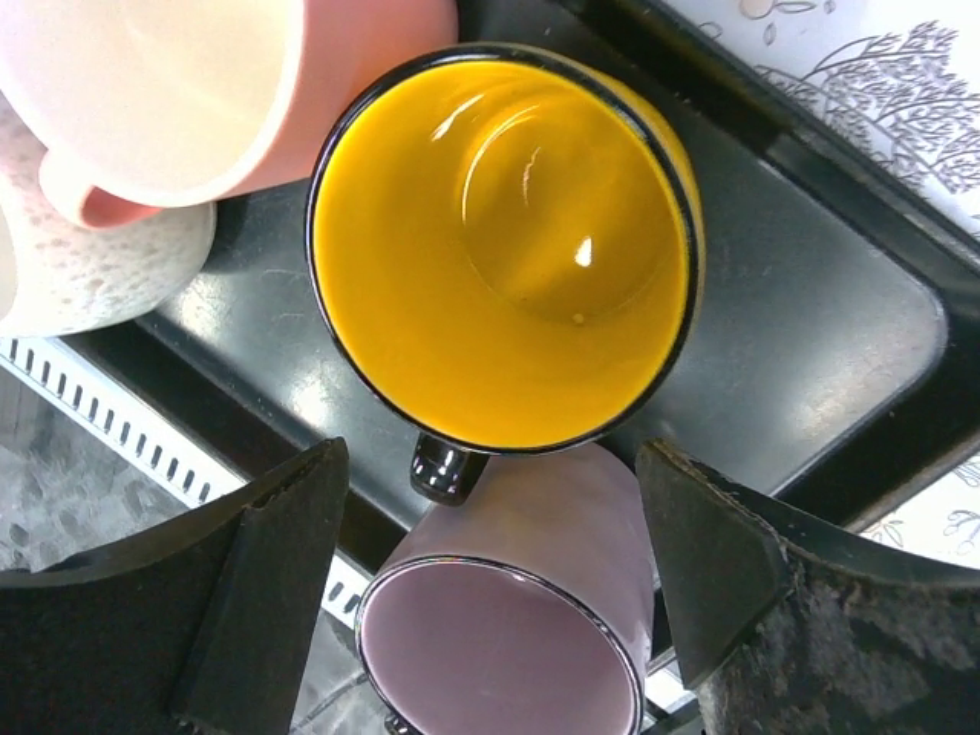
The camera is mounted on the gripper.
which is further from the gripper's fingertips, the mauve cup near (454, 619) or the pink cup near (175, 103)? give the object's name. pink cup
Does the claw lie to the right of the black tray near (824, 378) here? no
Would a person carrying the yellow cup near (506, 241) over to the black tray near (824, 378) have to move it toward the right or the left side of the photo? right
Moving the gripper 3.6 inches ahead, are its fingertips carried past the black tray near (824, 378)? yes
